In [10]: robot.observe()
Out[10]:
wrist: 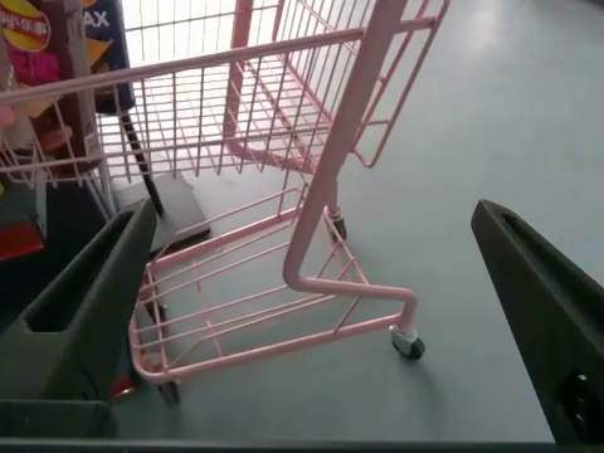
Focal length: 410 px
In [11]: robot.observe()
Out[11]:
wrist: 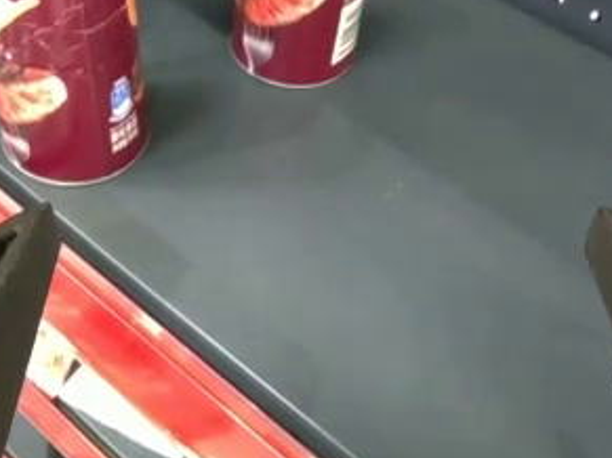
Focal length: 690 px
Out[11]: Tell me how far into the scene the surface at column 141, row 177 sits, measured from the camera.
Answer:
roughly 0.298 m
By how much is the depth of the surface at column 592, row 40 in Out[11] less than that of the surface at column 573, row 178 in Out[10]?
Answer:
1.072 m
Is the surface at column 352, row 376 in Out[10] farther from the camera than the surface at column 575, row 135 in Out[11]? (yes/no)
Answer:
yes
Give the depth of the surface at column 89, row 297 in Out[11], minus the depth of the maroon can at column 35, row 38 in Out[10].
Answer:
-0.081 m
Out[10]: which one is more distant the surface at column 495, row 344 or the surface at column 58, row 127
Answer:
the surface at column 495, row 344
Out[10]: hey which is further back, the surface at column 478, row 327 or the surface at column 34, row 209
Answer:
the surface at column 478, row 327
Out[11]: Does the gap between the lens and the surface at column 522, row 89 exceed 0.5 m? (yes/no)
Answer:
no
